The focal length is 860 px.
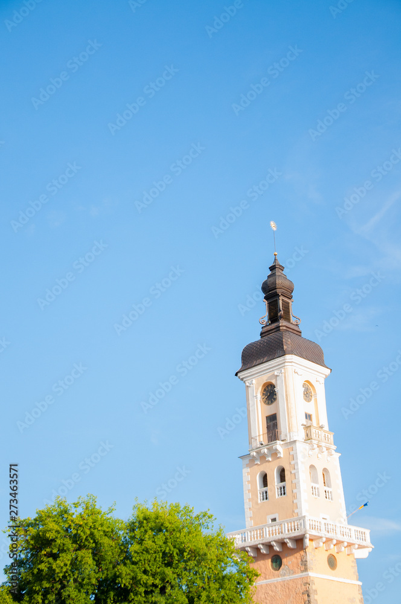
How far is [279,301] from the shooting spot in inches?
2313

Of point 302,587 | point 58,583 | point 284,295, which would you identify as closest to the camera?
point 58,583

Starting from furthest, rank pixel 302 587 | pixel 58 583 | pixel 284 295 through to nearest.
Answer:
pixel 284 295
pixel 302 587
pixel 58 583

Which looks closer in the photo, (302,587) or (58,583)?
(58,583)

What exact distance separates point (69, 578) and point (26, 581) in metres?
2.62

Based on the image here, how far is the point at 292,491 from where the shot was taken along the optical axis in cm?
5144

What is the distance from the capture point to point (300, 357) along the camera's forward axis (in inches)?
2184

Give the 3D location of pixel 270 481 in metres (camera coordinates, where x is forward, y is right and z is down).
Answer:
(52.91, 4.27, 11.00)

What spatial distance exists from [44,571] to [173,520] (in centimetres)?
645

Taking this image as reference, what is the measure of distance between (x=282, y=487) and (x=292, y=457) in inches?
74.5

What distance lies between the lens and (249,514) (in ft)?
175

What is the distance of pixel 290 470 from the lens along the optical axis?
52000 mm

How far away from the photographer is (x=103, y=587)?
40.9 meters

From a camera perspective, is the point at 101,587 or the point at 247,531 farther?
the point at 247,531

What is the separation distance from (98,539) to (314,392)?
20271mm

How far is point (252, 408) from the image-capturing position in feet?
183

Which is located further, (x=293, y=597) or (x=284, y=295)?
(x=284, y=295)

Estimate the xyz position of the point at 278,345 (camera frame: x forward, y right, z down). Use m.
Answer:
(55.88, 5.02, 2.79)

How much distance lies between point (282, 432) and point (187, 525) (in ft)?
41.7

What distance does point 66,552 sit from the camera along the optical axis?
40.3 m

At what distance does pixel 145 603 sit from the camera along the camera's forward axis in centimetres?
3922

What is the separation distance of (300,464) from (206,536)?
10863mm

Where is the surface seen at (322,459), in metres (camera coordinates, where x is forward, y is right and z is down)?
(53.72, 7.57, 9.78)
